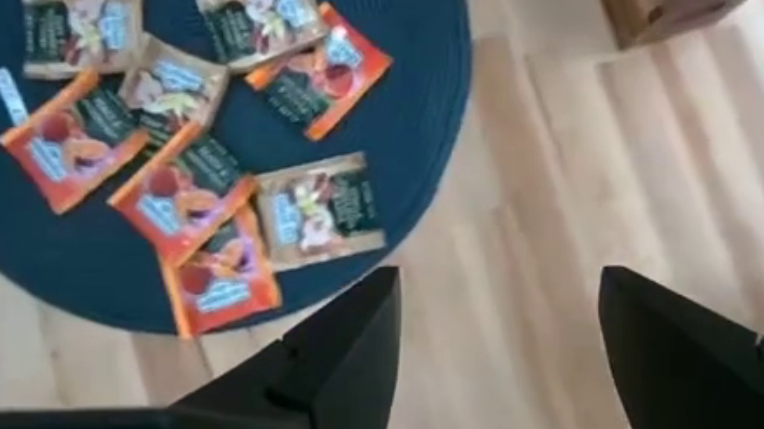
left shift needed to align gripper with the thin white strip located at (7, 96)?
yep
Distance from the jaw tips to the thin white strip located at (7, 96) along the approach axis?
The thin white strip located at (7, 96): 27.2 cm.
